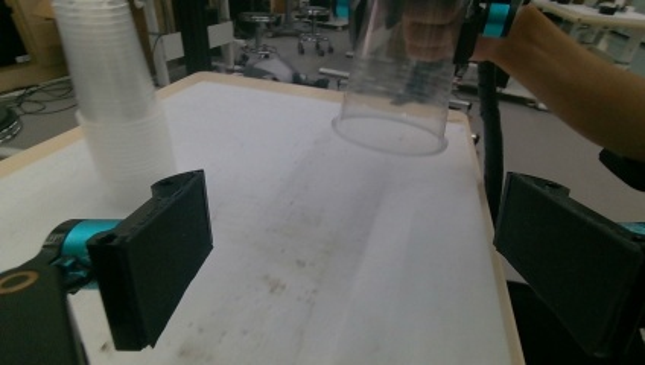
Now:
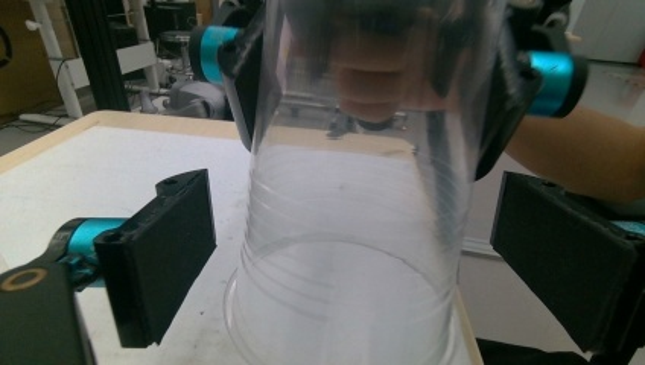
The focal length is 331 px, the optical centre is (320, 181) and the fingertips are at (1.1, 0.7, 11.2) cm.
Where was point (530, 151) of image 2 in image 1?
[566, 105]
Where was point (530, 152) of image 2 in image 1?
[567, 106]
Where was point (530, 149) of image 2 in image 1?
[566, 103]
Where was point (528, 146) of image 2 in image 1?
[564, 100]
